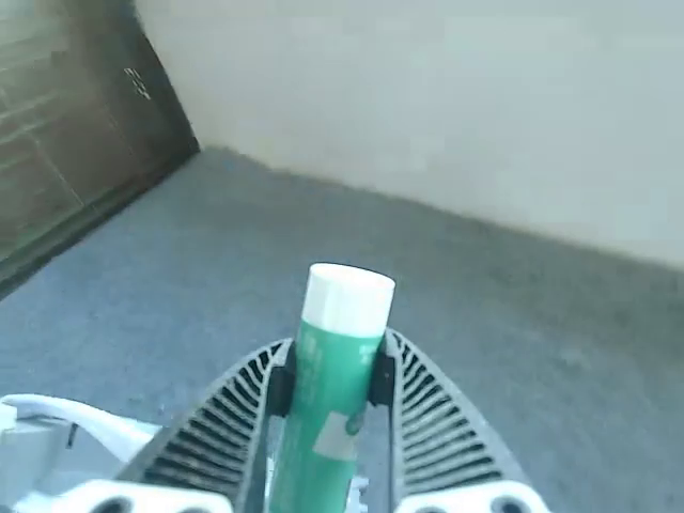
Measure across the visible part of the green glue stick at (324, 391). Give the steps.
Actual size ≈ 1.8 cm
Edges: (295, 386), (366, 400)
Apparent size = √((366 - 295)² + (400 - 386)²) = 72 px
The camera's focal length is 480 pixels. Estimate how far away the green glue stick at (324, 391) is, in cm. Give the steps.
Depth = focal length × actual size / apparent size = 480 × 1.8 / 72 = 12.0 cm
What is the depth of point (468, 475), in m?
0.082
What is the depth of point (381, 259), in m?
0.485
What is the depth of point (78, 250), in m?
0.593
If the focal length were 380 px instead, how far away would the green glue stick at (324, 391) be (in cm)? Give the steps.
Depth = focal length × actual size / apparent size = 380 × 1.8 / 72 = 9.5 cm
